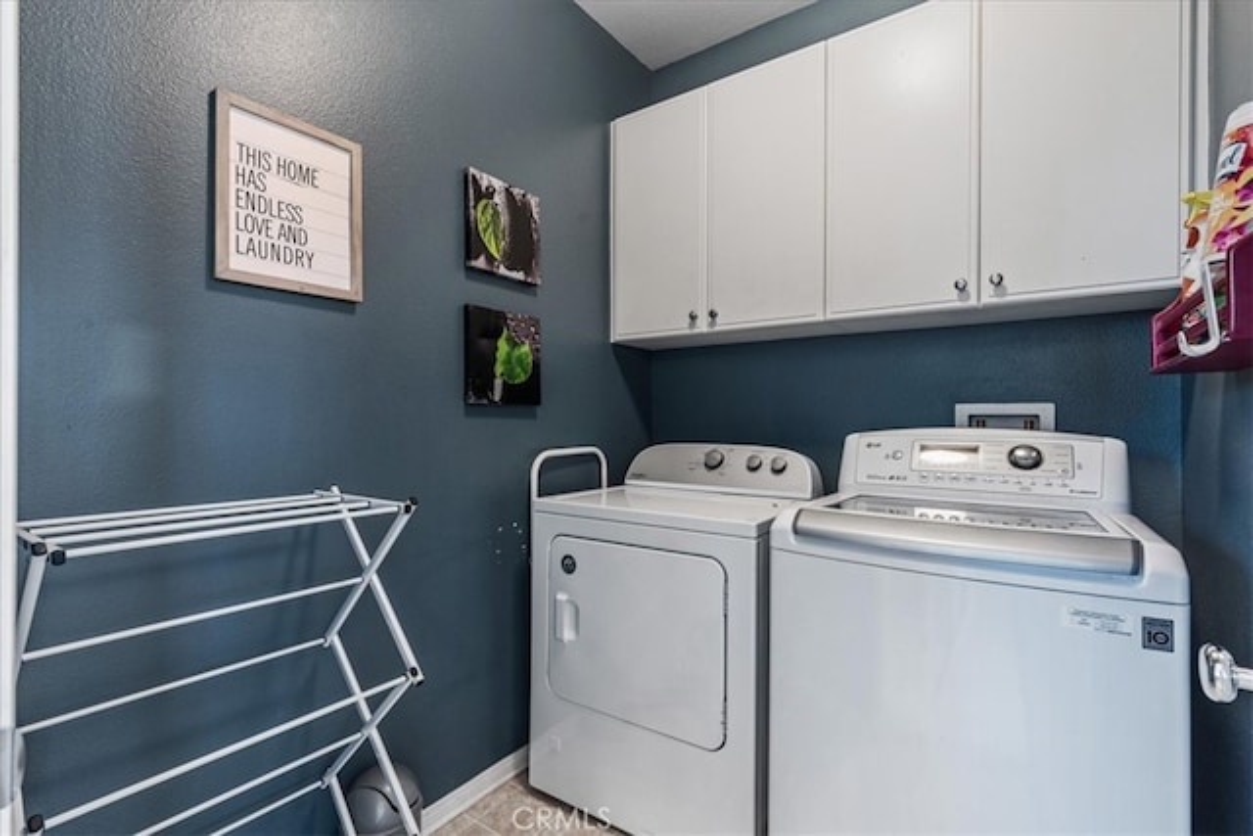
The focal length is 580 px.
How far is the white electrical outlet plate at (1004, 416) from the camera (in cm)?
180.1
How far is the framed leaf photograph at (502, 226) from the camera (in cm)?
181.1
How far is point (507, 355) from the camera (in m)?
1.81
